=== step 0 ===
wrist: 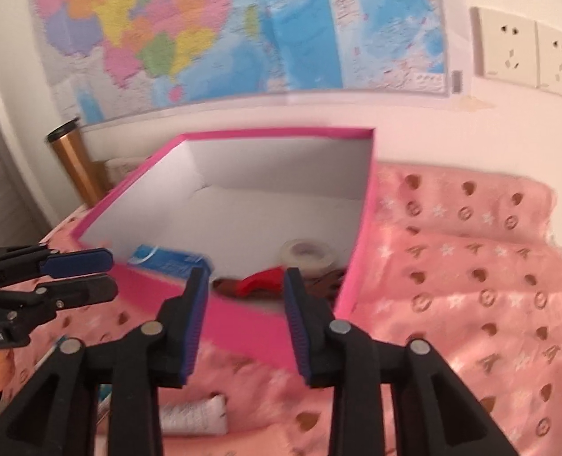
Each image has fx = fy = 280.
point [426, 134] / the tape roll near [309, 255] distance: 0.210 metres.
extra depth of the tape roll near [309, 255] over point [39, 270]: 0.152 metres.
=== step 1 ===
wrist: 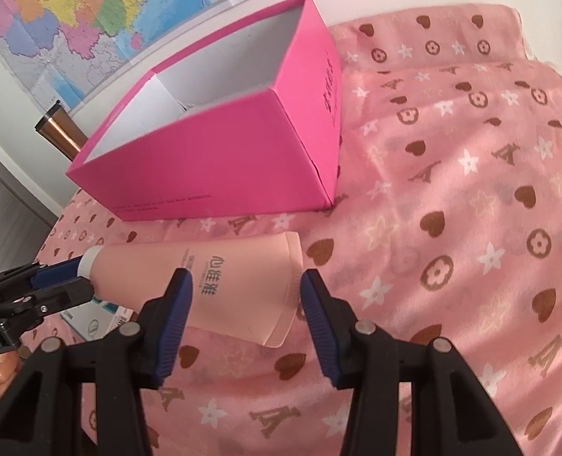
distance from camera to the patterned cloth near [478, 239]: 0.136 metres.
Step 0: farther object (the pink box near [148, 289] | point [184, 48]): Point [184, 48].
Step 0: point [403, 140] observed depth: 0.314 metres.
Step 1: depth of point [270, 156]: 0.166 metres.
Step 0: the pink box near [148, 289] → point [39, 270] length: 0.094 metres.
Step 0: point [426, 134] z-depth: 0.296 metres.
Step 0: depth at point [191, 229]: 0.377 metres.
